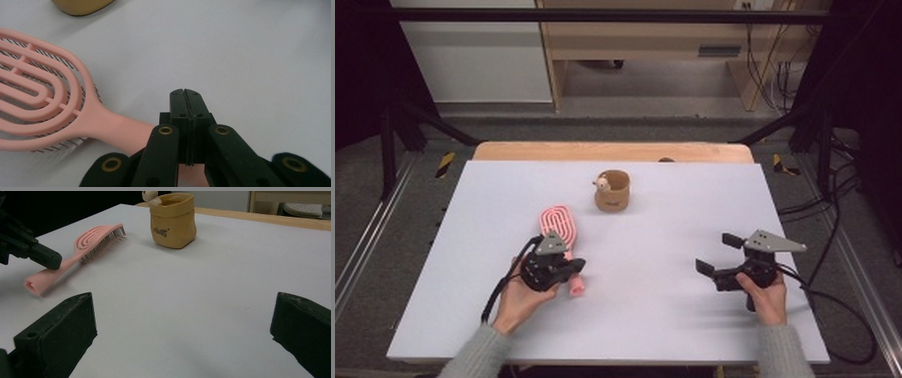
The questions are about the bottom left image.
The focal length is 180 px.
Does the camera see the tan fabric pouch at (173, 221) at a greater distance than the point at (279, 286)? (Y/N)
Y.
Tell me the distance from the viewpoint to the point at (69, 242). Round it.
0.44 metres.
What is the distance between the camera and the point at (32, 235)? Round it.
0.28 metres.
Need depth of the point at (243, 363) from the camera. Round it.
0.15 metres.
Is distance camera to the point at (197, 218) smaller than 0.2 metres? (Y/N)
N.
Could you estimate how far the point at (217, 238) is from the camera? Round it.
0.33 metres.
